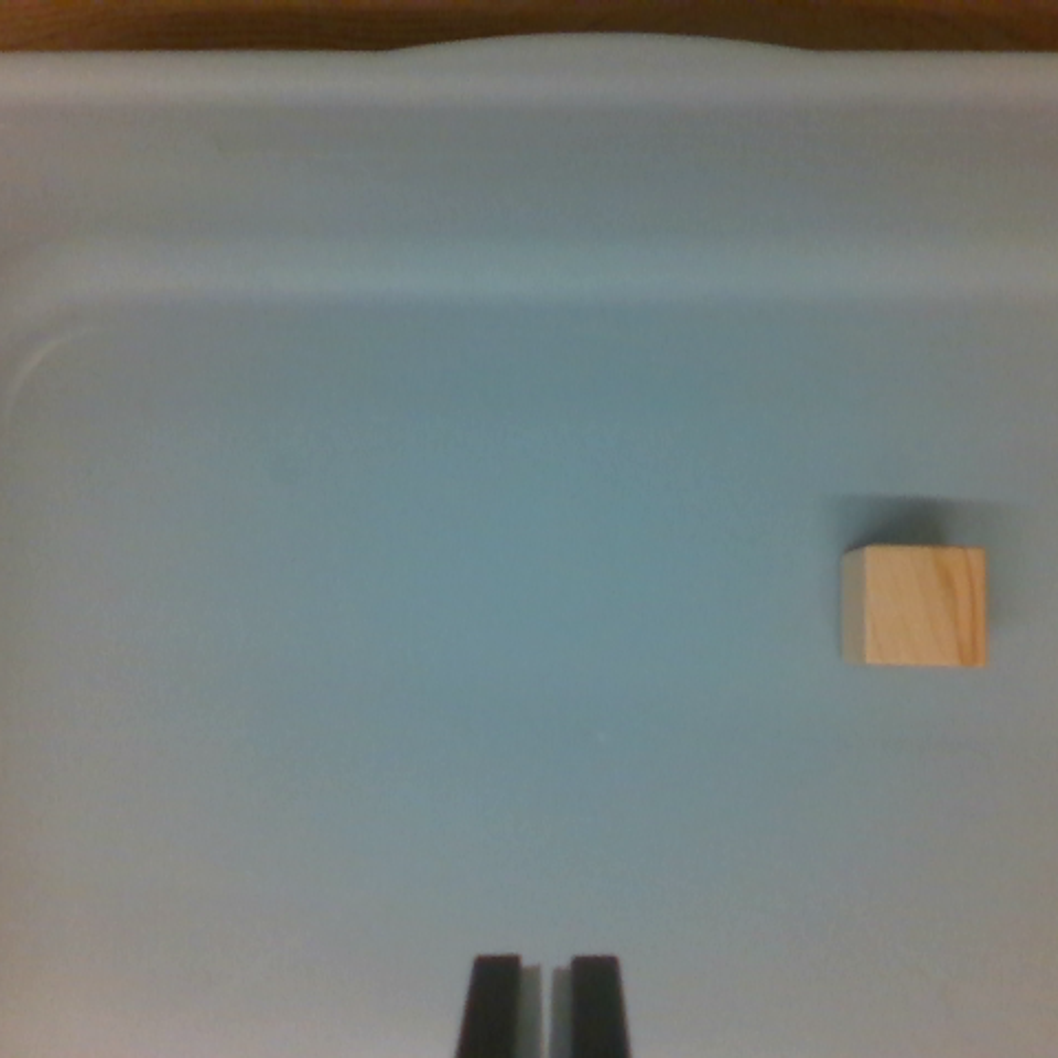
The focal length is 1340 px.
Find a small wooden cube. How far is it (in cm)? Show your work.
Pixel: (915, 600)
Opposite edges: (843, 606), (986, 606)
Span in pixels = 986 - 843 = 143 px
Real span ≈ 5.3 cm
Depth = focal length · real span / span in pixels = 1340 · 5.3 / 143 = 49.7 cm
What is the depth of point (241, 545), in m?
0.54
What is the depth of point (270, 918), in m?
0.53
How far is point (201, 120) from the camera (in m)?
0.45
